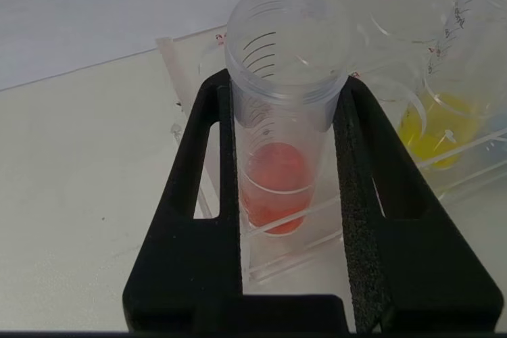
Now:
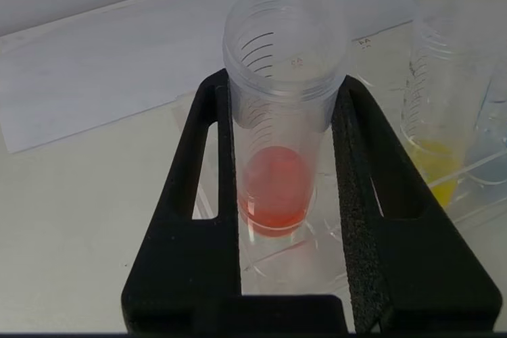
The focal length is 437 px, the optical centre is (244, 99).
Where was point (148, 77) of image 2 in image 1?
[135, 21]
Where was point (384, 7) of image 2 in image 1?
out of view
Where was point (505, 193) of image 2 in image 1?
out of view
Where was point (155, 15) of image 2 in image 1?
out of view
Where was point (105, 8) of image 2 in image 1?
out of view
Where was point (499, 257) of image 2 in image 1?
out of view
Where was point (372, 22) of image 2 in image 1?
out of view
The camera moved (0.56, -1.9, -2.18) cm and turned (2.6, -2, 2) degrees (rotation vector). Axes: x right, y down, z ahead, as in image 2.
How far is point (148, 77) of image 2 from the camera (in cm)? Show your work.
Same point in image 1: (135, 21)
Lens distortion: small
With the camera's turn undone = (135, 21) rotated by (-2.6, 2, -2) degrees = (149, 45)
Disparity in y = 45 - 77 = -32 px
Pixels from centre = 45 - 99 = -54 px
Depth = (focal length * move down - pixels from centre * move ahead) / disparity = (437 * (-1.9) - (-54) * (-2.18)) / (-32) = (-830.3 - 117.72) / (-32) = -948.02 / (-32) = 29.6 cm
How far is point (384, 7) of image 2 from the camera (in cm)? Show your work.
Same point in image 1: out of view, so can't triangulate
Depth ~ 32.7 cm
